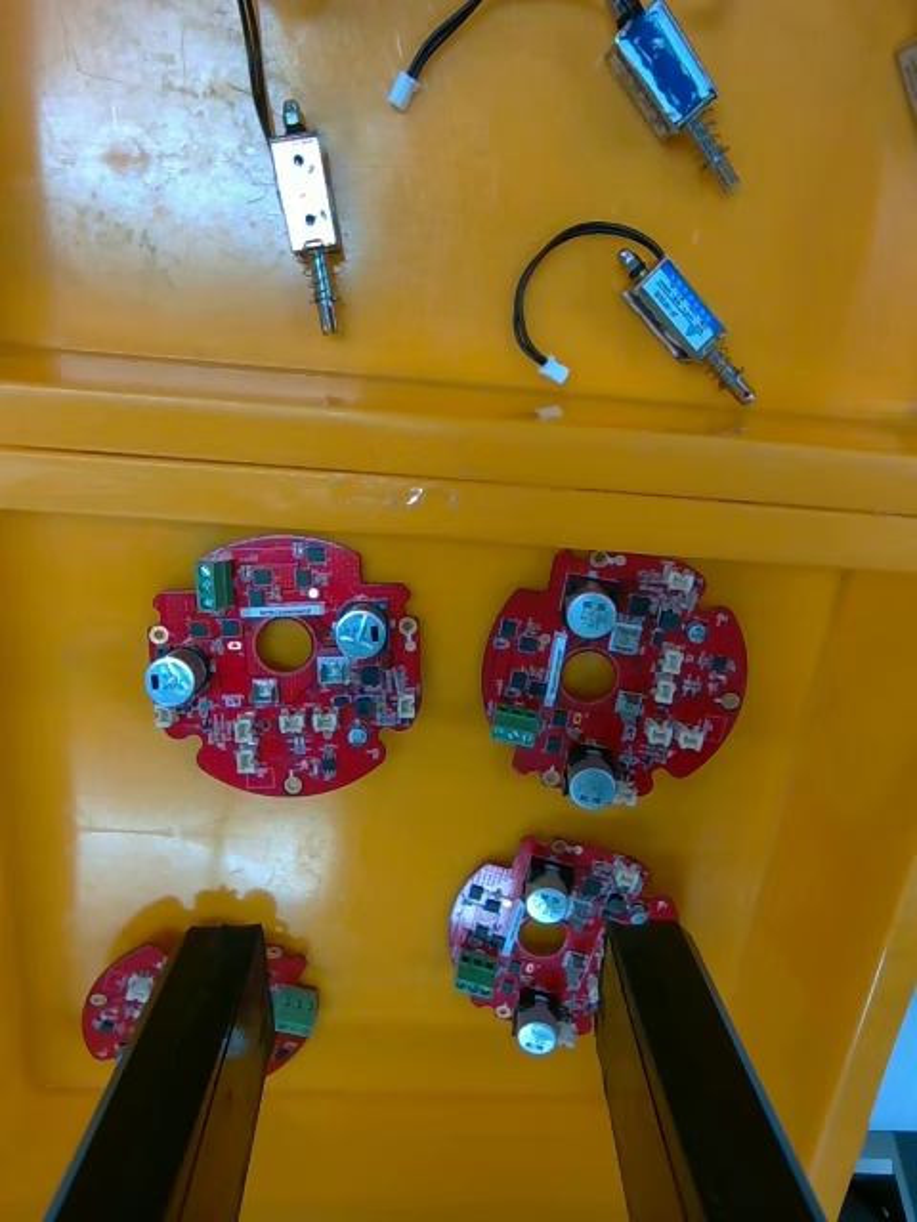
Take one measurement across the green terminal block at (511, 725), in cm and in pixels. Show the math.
Actual size ≈ 1.5 cm
Edges: (494, 722), (537, 730)
Size in the image = sqrt((537 - 494)^2 + (730 - 722)^2) = 44 px
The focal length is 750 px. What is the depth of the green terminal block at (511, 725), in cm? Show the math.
Depth = focal length * actual size / size in the image = 750 * 1.5 / 44 = 25.6 cm
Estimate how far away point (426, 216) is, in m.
0.22
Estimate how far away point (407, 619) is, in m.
0.26
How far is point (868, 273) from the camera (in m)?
0.23
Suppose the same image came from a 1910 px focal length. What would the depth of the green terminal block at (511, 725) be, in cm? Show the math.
Depth = focal length * actual size / size in the image = 1910 * 1.5 / 44 = 65.1 cm
